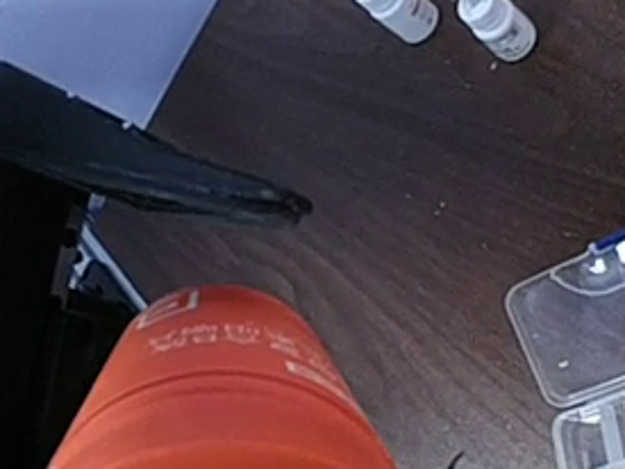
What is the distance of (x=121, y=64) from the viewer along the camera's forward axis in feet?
2.518

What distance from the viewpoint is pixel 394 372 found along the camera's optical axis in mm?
455

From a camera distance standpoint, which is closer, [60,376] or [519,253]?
[60,376]

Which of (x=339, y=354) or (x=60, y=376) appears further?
(x=339, y=354)

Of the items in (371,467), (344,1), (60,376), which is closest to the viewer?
(371,467)

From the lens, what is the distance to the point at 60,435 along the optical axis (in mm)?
193

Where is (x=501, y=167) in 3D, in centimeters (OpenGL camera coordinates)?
(11.2, 3.7, -44.7)

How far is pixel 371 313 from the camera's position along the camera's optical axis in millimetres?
481

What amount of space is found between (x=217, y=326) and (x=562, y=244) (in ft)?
1.039

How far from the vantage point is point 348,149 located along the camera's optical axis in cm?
54.5

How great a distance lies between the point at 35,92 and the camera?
162 millimetres

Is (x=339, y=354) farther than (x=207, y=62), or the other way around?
(x=207, y=62)

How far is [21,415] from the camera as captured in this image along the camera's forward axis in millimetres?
189

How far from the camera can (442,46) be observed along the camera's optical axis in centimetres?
51.2

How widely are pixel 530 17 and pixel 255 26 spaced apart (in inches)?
11.52

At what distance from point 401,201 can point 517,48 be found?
0.397 feet

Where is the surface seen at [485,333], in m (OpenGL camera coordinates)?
(0.096, -0.056, -0.421)

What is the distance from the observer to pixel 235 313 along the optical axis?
136 mm

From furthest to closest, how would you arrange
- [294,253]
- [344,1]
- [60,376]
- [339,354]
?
1. [344,1]
2. [294,253]
3. [339,354]
4. [60,376]

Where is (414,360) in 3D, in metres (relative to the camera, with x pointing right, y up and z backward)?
(0.060, -0.074, -0.446)

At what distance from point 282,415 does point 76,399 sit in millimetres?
129

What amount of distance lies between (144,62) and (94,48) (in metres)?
0.058

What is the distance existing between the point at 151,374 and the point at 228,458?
0.098ft
